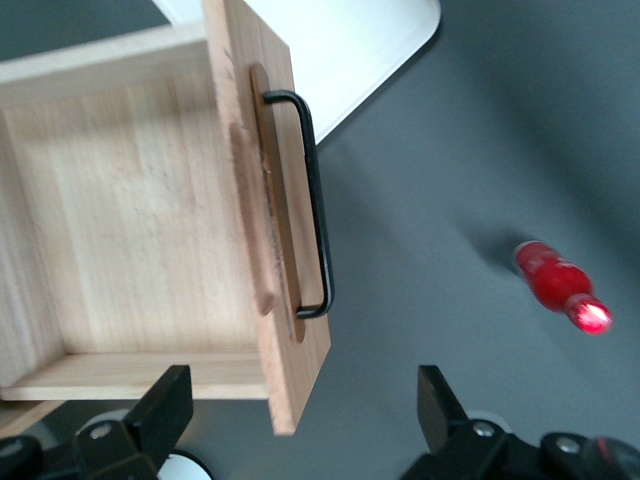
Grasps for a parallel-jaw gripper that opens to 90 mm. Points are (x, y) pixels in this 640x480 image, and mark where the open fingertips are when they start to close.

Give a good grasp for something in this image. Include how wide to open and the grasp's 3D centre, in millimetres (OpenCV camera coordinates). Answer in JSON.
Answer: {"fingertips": [[552, 323], [598, 281]], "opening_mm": 55, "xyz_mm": [229, 57, 349]}

